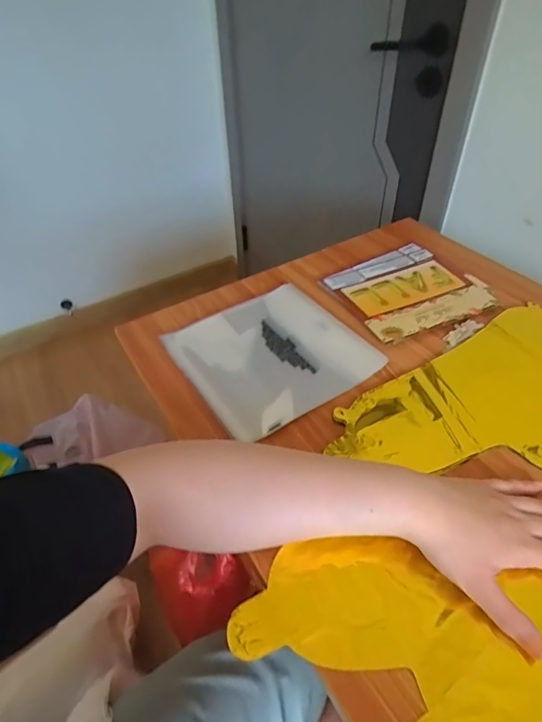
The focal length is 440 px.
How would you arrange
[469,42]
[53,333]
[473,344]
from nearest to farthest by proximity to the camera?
[473,344] → [469,42] → [53,333]

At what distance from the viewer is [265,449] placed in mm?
376

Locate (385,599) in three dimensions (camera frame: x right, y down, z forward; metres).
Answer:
(0.090, 0.188, 0.344)

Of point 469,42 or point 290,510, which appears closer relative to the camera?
point 290,510

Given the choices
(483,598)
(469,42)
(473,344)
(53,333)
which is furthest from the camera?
(53,333)

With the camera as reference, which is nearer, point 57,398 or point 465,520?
point 465,520

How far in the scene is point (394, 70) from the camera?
2.928ft

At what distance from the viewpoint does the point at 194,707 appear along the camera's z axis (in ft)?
1.501

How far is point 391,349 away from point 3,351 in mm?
1651

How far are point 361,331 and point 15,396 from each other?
5.195 feet

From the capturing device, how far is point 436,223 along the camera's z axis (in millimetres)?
952

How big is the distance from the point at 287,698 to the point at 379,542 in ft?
0.793

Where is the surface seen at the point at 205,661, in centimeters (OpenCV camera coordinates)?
(-7.5, 34.2, 49.7)

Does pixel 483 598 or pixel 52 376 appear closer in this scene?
pixel 483 598

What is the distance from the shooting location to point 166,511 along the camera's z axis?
347 mm

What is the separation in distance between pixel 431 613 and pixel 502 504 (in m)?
0.107

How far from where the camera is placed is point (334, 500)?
13.84 inches

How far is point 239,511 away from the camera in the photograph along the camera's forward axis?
34.9cm

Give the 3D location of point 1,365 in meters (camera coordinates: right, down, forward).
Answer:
(-1.019, 0.018, 1.652)

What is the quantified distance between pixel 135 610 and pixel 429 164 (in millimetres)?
972

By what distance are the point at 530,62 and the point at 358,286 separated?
0.505m

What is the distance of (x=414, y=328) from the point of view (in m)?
0.564

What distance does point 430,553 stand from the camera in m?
0.344
